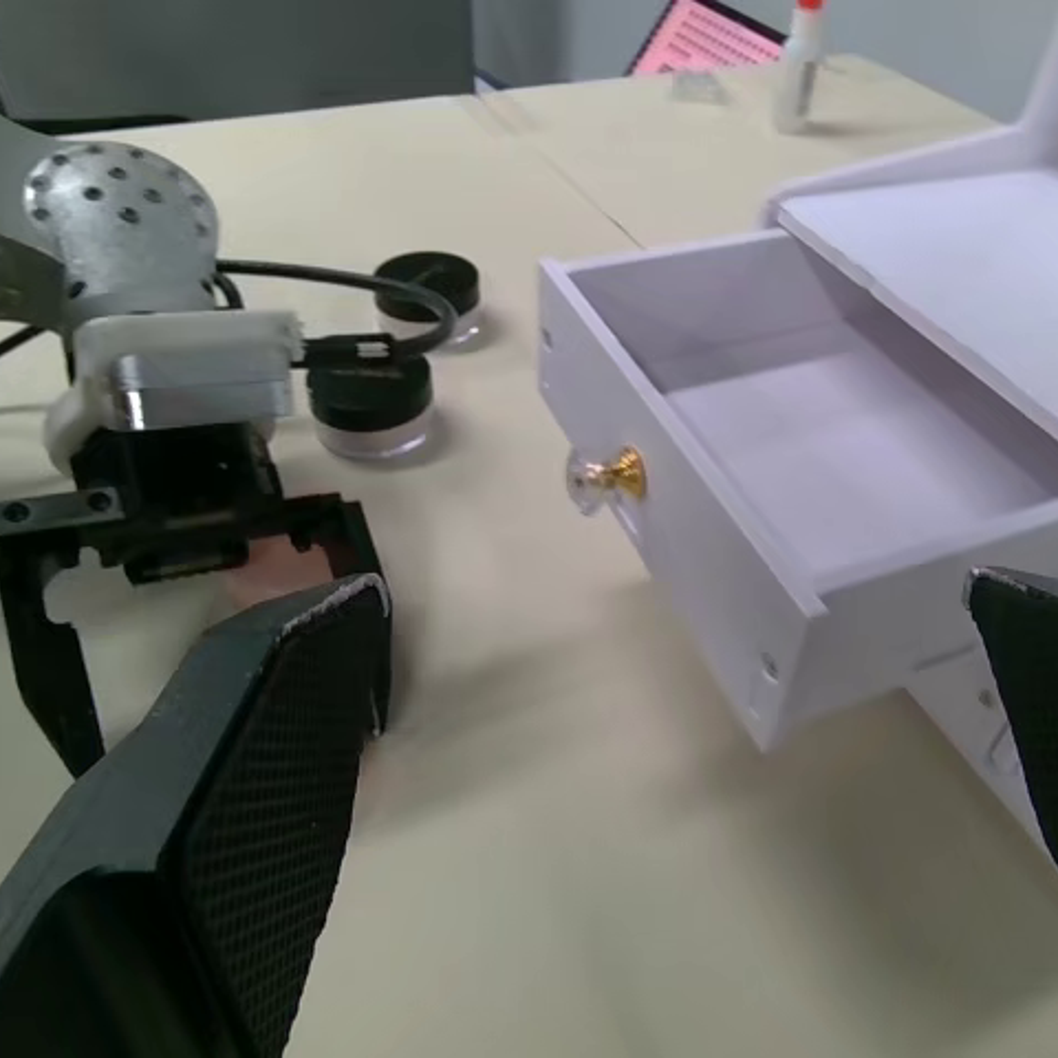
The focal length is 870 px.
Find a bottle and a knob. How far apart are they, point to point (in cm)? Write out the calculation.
Bottle: pixel (801, 60), depth ≈ 67.7 cm
Knob: pixel (594, 483), depth ≈ 22.3 cm
Gap across the image ≈ 38.2 cm
Depth gap = 67.7 - 22.3 = 45.4 cm
Total distance = √(gap across the image² + depth gap²) = √(38.2² + 45.4²) = 59.3 cm
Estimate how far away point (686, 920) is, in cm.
23.7
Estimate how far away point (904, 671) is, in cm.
20.0
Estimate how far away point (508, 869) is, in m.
0.24
